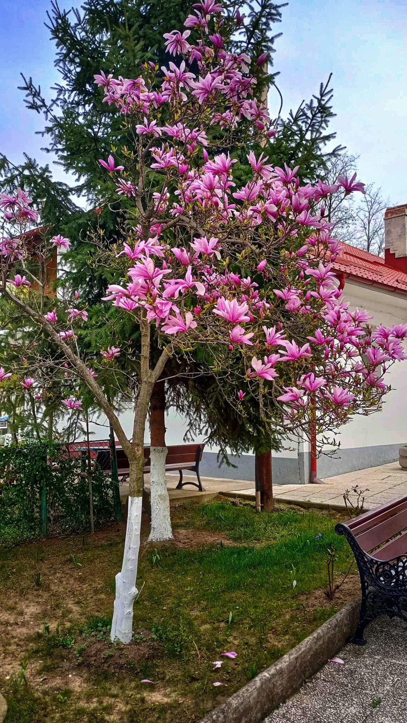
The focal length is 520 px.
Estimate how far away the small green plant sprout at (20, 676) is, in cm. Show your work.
Endpoints: (25, 658), (15, 690)
Real size ≈ 19.7 cm
Size in pixels = sqrt((25 - 15)^2 + (690 - 658)^2) = 34 px
Distance from the camera = focal length * real size / size in pixels = 520 * 19.7 / 34 = 301.3 cm
